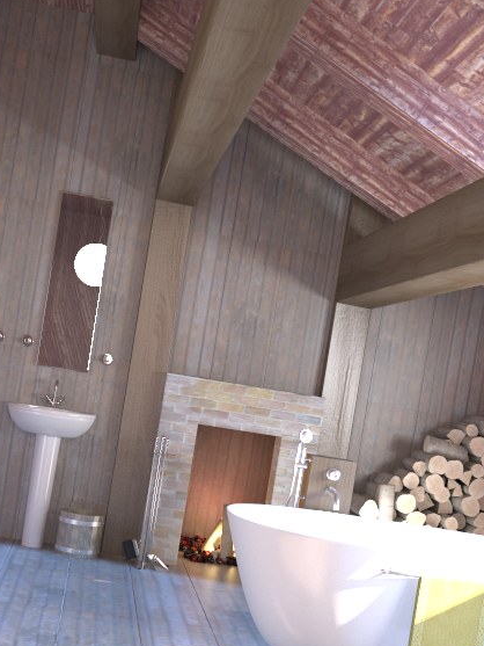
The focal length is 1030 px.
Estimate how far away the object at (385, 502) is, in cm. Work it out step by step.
Edge pixels: (386, 484), (386, 520)
Physical span ≈ 25.1 cm
Span in the image = 520 - 484 = 36 px
Distance = focal length × physical span / span in the image = 1030 × 25.1 / 36 = 718.1 cm
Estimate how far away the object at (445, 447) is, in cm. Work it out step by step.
Edge pixels: (423, 441), (468, 456)
Physical span ≈ 32.9 cm
Span in the image = √((468 - 423)² + (456 - 441)²) = 47 px
Distance = focal length × physical span / span in the image = 1030 × 32.9 / 47 = 721.0 cm
